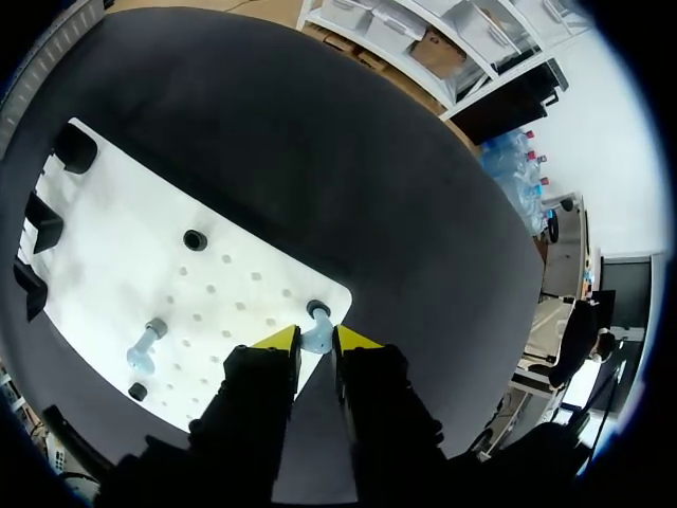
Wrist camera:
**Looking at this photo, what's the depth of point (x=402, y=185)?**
0.154 metres

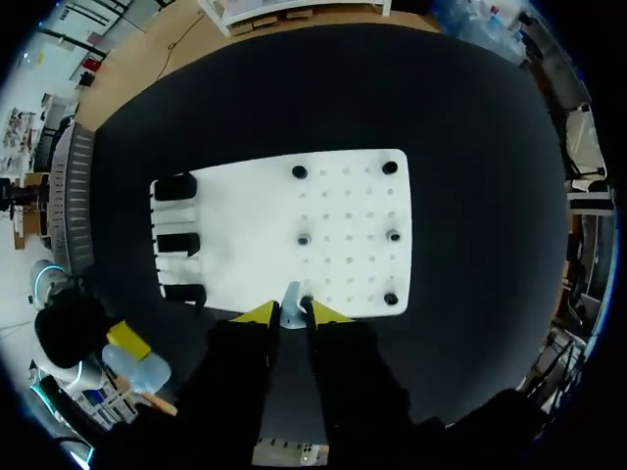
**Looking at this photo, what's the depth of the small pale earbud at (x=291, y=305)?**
0.102 metres

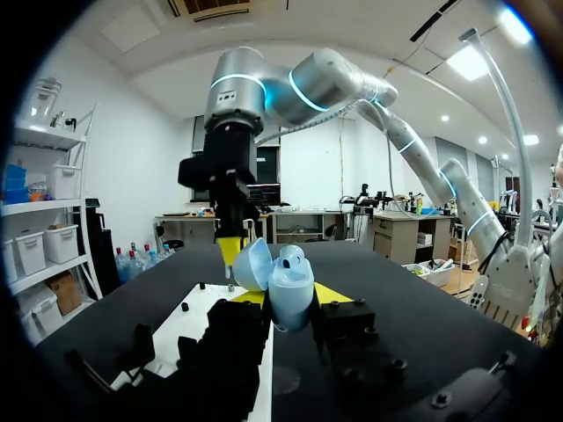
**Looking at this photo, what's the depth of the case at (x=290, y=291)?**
0.091 metres

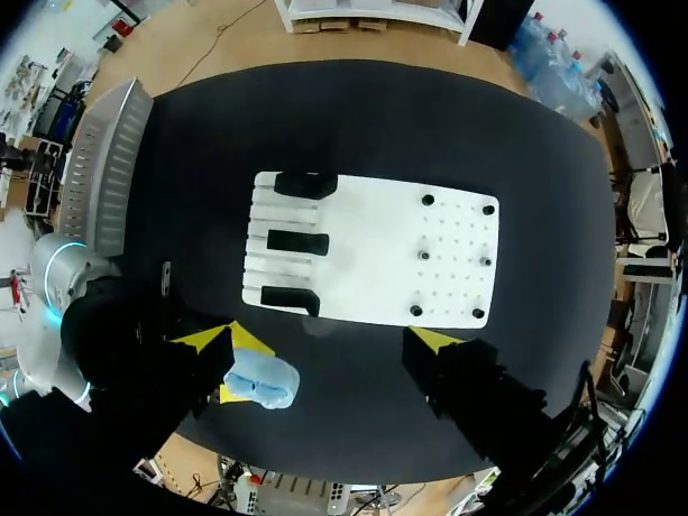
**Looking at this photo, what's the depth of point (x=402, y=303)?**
0.251 metres

